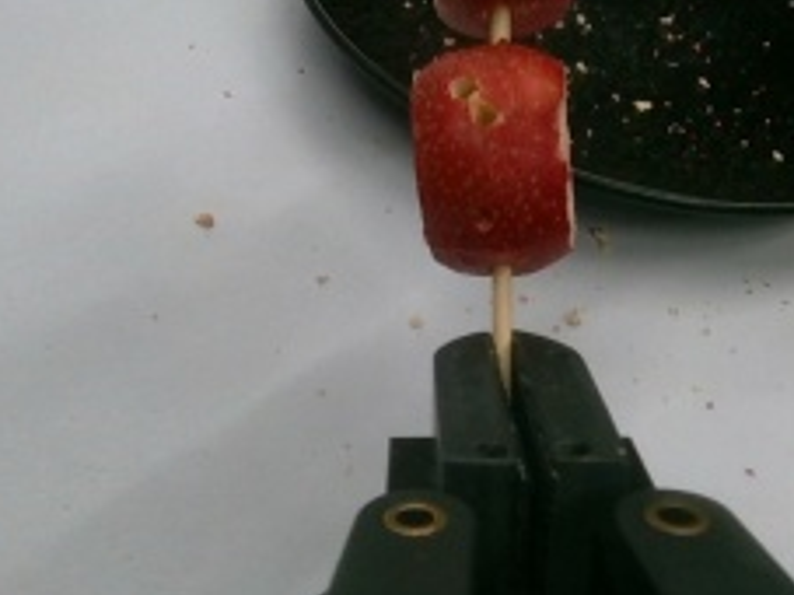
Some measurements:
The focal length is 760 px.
When the rough round black slate plate at (760, 47) is dragged toward the photo's centre, which side of it trails, left or right?
Answer: right
If the camera rolled a half turn around its lens axis, which side of the image would the rough round black slate plate at (760, 47) be on, right or left?
Answer: left
